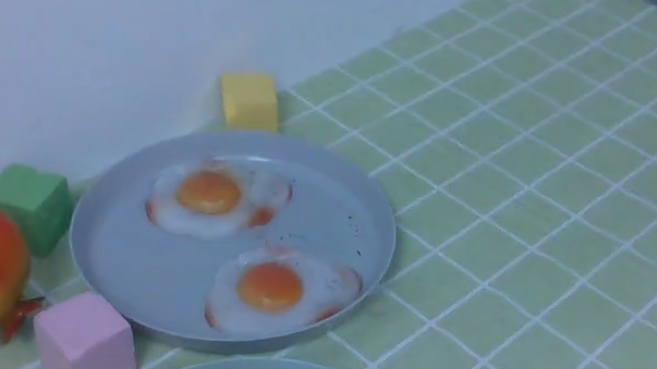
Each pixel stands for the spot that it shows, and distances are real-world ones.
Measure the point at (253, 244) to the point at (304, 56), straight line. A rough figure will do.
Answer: Straight line: 19 centimeters.
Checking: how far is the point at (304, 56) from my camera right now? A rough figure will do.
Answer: 73 centimeters, roughly.
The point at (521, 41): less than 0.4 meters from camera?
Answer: No
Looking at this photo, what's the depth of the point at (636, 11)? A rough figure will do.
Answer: Looks like 87 centimeters.
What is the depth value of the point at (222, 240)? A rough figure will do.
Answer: I'd say 59 centimeters.
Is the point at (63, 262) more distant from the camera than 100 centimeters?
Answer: No
